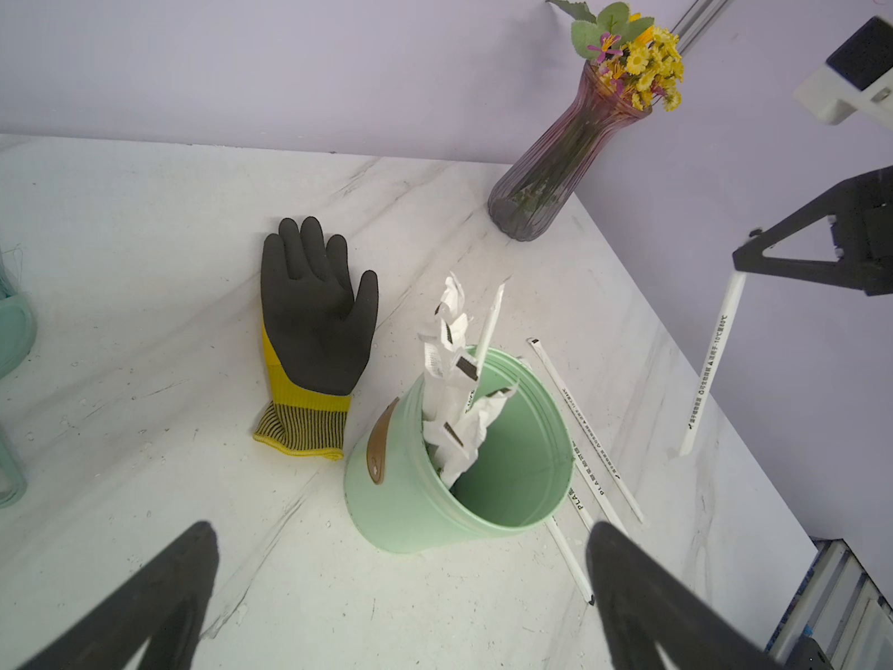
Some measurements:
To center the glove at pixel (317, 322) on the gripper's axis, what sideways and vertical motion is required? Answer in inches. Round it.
left by 3 inches / down by 3 inches
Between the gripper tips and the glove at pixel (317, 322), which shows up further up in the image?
the glove at pixel (317, 322)
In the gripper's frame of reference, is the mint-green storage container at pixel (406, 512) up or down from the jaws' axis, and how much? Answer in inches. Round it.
down by 4 inches
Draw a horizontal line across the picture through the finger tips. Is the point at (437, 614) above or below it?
below
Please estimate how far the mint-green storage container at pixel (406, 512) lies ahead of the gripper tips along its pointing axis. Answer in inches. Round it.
4 inches
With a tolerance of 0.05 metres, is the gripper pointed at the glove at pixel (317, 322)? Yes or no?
no
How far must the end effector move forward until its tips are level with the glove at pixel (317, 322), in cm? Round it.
27 centimetres
